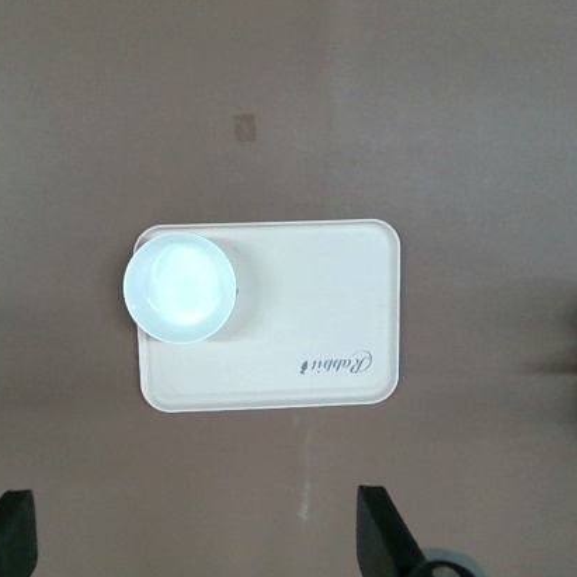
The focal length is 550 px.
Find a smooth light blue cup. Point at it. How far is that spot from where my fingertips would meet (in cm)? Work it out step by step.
Where the fingertips would meet: at (199, 498), depth ≈ 16.4 cm
Smooth light blue cup: at (180, 275), depth ≈ 60.9 cm
Forward = object depth - fingertip depth = 60.9 - 16.4 = 44.5 cm
Right of the fingertips ≈ -4.9 cm
Down from the fingertips ≈ -8.1 cm
Total distance = √(forward² + right² + down²) = √(44.5² + (-4.9)² + (-8.1)²) = 45.5 cm
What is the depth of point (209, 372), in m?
0.65
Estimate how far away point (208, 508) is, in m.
0.67
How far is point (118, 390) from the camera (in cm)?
64.5
